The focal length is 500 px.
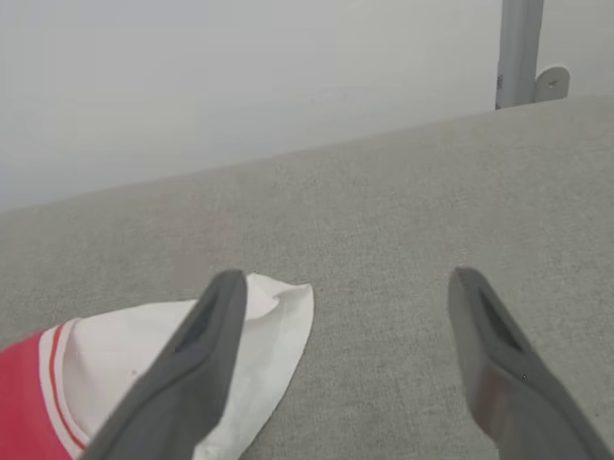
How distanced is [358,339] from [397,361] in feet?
0.076

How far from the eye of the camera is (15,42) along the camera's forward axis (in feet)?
1.503

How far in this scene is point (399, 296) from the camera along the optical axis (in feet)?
0.905

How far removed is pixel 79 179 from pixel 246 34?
0.260 m

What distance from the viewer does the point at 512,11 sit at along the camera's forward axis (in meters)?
0.513

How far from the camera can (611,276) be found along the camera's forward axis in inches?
10.36

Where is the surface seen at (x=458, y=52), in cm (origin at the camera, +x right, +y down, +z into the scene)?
(15.4, -18.0, 48.9)

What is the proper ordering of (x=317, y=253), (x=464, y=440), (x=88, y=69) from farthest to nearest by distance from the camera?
(x=88, y=69) → (x=317, y=253) → (x=464, y=440)

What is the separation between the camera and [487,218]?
1.006ft

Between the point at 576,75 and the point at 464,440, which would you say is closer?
the point at 464,440

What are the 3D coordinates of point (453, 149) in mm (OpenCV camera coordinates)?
(110, -60, 366)

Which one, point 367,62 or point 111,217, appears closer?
point 111,217

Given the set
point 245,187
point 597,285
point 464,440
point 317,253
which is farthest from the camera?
point 245,187

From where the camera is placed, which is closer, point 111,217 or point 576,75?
point 111,217

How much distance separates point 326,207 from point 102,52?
0.287 meters

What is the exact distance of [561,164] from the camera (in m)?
0.335

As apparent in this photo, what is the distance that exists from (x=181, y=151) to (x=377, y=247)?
0.325 meters

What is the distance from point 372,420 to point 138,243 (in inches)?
7.90

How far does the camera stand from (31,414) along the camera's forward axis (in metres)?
0.229

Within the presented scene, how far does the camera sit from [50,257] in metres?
0.355

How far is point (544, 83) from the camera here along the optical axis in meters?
0.573

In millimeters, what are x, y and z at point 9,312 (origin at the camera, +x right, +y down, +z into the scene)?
(-185, 52, 322)

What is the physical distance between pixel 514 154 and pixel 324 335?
197 millimetres
